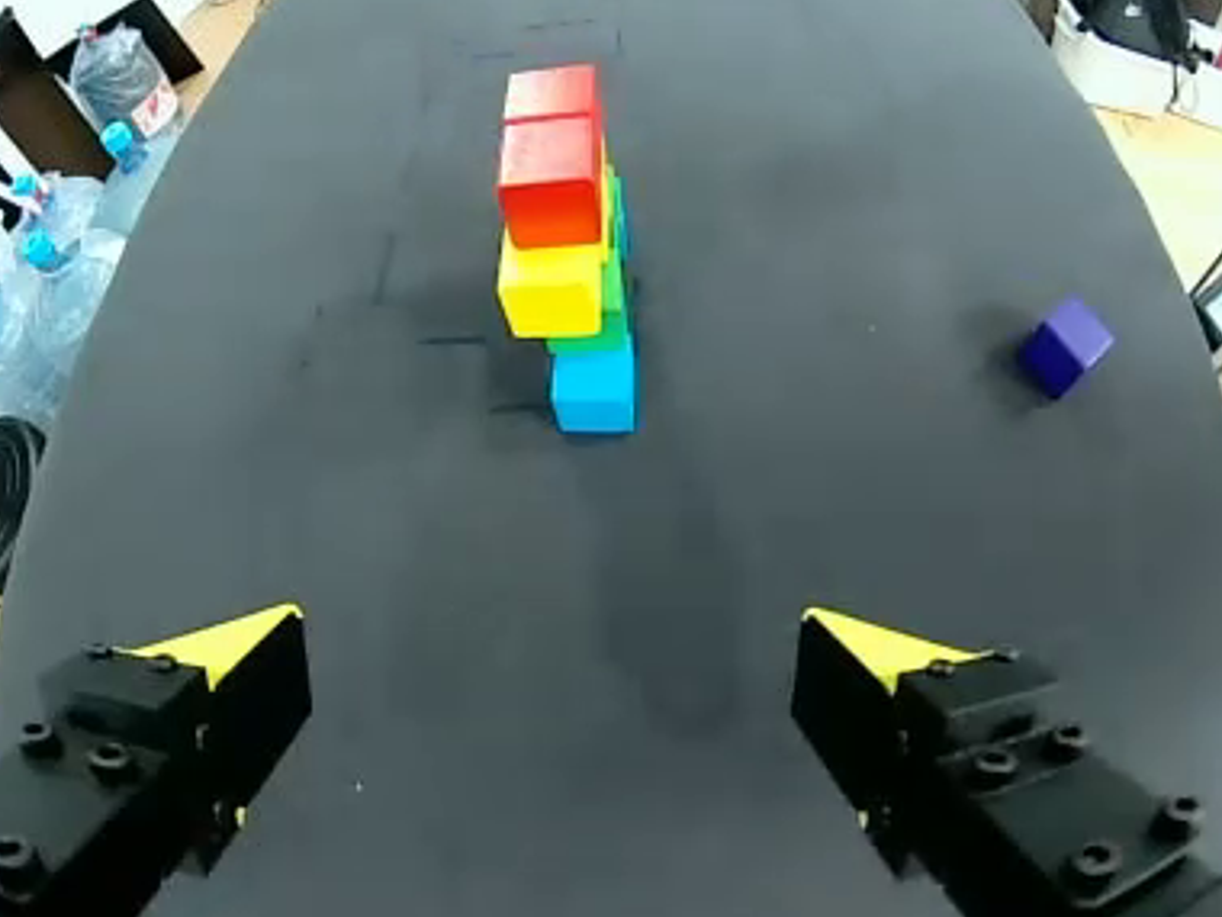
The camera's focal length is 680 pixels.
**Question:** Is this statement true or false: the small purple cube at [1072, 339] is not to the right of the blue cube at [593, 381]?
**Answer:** false

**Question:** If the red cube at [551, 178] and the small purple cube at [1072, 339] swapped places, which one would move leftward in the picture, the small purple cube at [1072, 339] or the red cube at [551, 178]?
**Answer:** the small purple cube

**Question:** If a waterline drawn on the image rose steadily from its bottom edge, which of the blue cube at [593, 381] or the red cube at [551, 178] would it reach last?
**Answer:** the red cube

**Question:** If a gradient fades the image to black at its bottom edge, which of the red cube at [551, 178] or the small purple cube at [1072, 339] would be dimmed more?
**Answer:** the small purple cube

